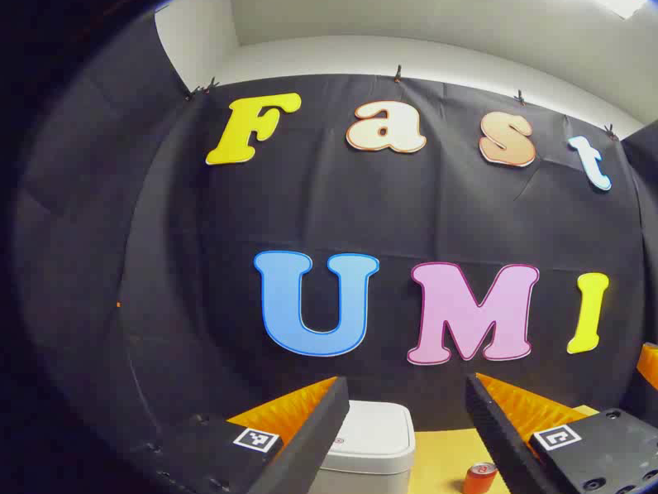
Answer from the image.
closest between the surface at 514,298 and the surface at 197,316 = the surface at 514,298
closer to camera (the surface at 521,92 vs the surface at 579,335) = the surface at 579,335
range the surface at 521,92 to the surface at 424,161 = 58.6 cm
